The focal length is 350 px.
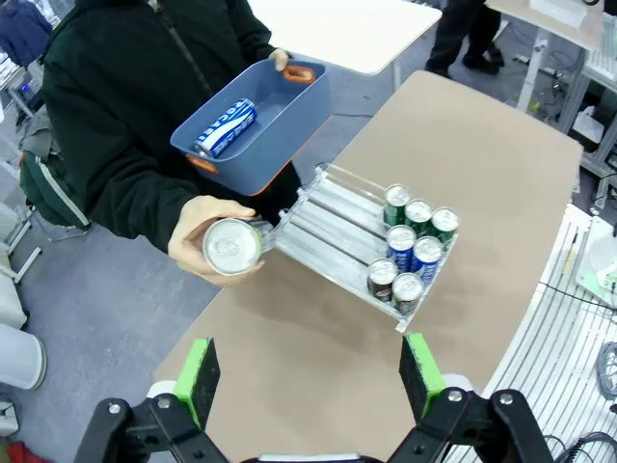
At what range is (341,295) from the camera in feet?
2.398

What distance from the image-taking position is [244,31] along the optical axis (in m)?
0.733

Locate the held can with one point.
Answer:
(232, 246)

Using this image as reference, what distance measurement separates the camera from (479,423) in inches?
3.32

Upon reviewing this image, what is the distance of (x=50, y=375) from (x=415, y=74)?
258.1 cm

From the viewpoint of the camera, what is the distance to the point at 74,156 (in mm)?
517

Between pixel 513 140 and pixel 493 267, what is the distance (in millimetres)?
403

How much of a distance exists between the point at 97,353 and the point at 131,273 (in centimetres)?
54.4

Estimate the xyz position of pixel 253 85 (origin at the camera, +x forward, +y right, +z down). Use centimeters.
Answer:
(68.5, -12.2, -31.5)

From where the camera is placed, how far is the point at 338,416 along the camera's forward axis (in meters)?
0.614

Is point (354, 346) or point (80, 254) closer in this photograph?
point (354, 346)

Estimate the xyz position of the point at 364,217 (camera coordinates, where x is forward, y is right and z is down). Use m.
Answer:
(0.800, 0.127, -0.037)

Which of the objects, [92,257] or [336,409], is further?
[92,257]

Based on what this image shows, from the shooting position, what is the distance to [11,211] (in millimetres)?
2249

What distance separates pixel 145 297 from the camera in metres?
1.831

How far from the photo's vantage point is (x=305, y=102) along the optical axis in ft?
1.889

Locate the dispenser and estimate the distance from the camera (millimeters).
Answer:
[333,217], 815 millimeters

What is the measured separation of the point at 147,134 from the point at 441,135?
733mm

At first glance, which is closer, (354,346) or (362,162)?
(354,346)
